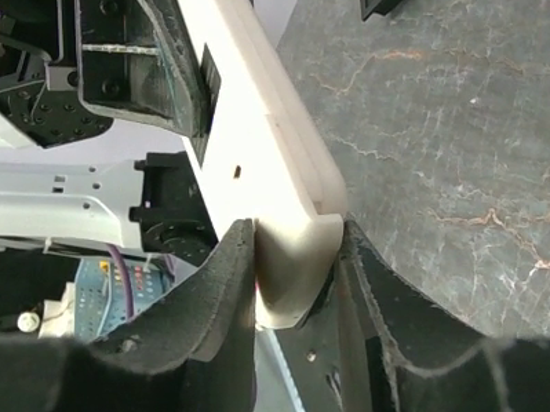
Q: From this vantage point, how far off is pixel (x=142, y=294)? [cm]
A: About 88.9cm
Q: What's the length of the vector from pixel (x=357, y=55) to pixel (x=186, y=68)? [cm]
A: About 38.9cm
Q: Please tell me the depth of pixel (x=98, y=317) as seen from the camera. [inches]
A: About 41.4in
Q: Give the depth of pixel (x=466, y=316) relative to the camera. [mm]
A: About 356mm
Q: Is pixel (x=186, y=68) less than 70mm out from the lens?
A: No
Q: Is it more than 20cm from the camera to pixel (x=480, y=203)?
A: Yes
